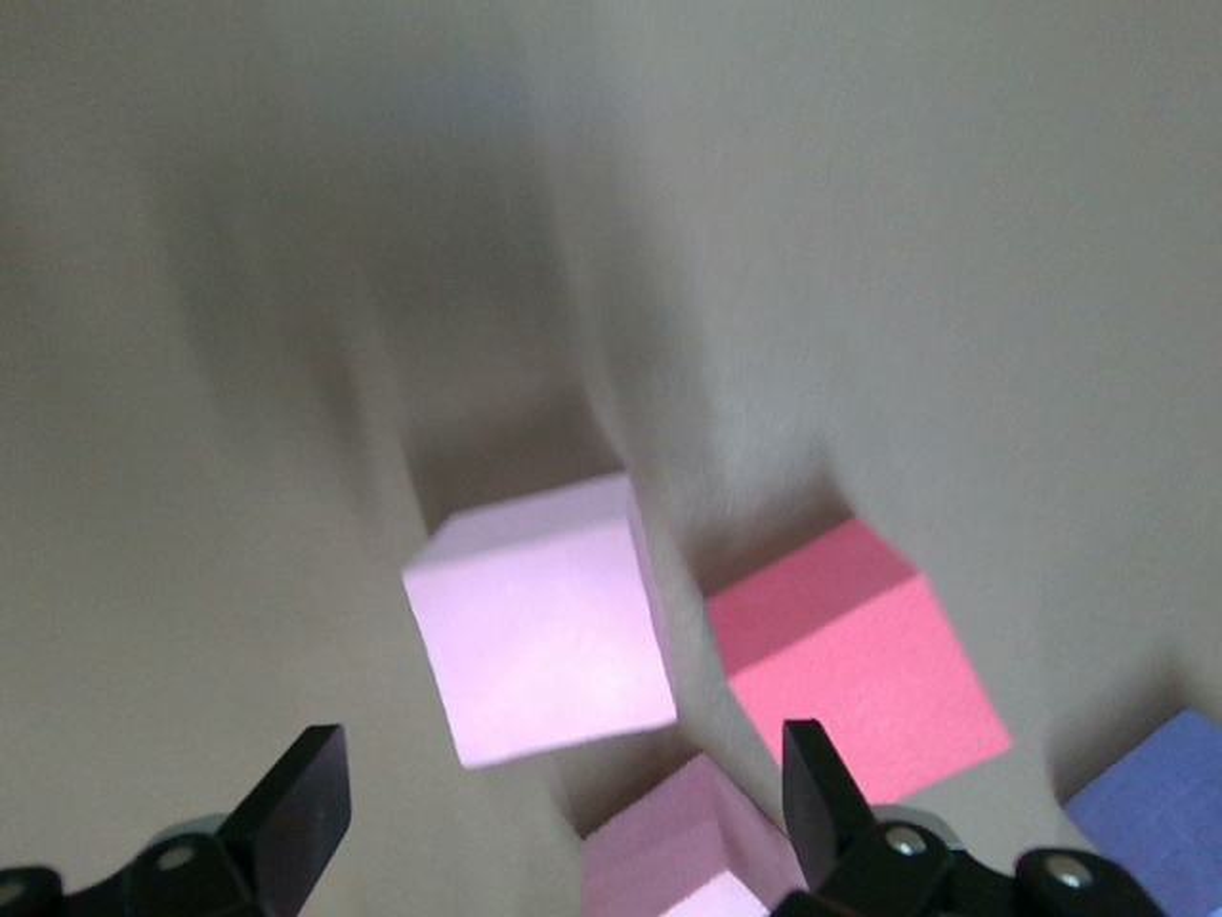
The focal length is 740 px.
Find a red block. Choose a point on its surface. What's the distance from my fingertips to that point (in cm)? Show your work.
Where the fingertips would meet: pixel (566, 730), depth ≈ 16.4 cm
Red block: pixel (858, 658), depth ≈ 20.0 cm
Forward = object depth - fingertip depth = 20.0 - 16.4 = 3.6 cm
Right of the fingertips ≈ 7.7 cm
Down from the fingertips ≈ -0.6 cm
Straight-line distance = sqrt(forward^2 + right^2 + down^2) = sqrt(3.6^2 + 7.7^2 + (-0.6)^2) = 8.5 cm
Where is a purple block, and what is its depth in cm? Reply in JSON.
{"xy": [1154, 805], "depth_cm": 24.7}
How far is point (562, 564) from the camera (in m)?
0.19
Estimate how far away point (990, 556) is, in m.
0.25
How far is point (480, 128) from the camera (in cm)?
22.6
